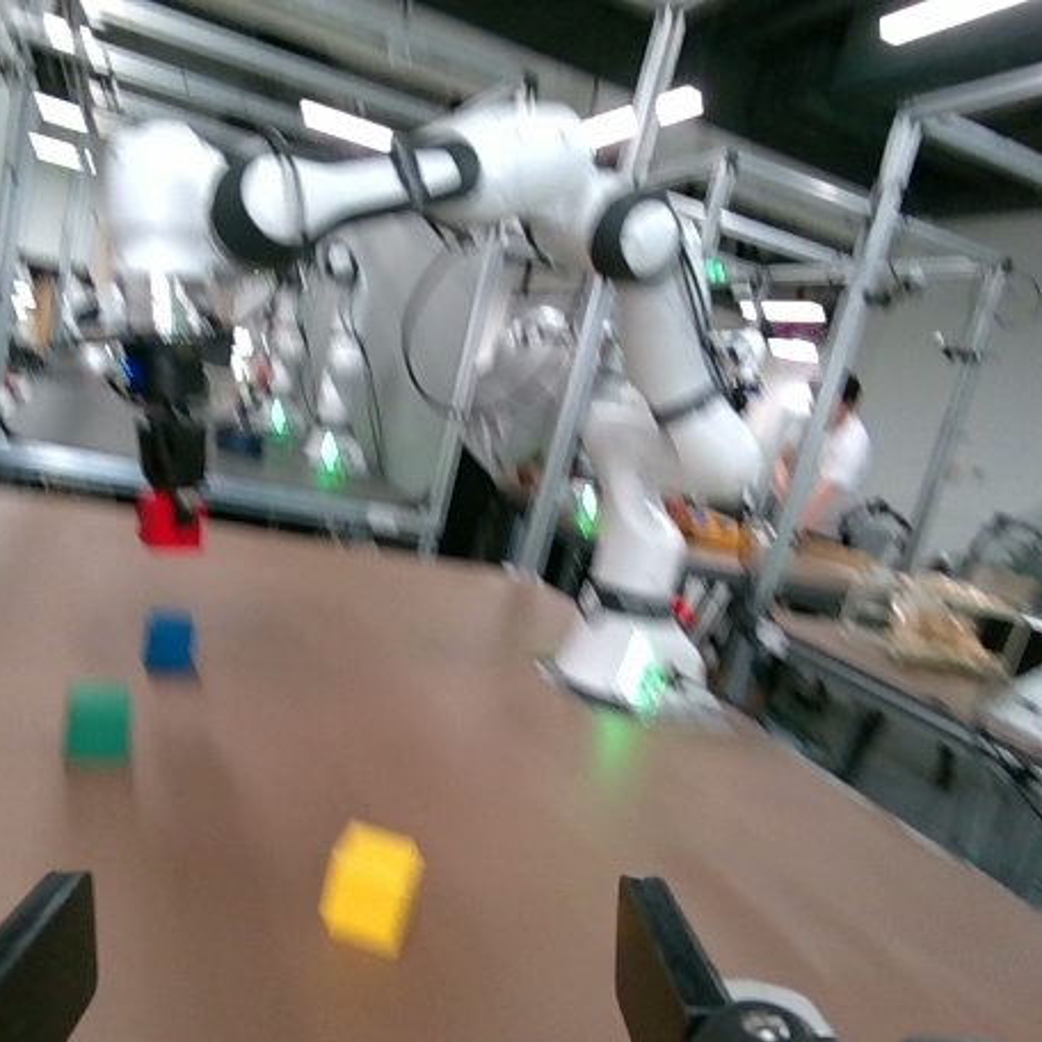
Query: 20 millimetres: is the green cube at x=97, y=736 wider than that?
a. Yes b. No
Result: a
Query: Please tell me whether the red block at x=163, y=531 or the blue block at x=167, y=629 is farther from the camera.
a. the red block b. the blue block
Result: b
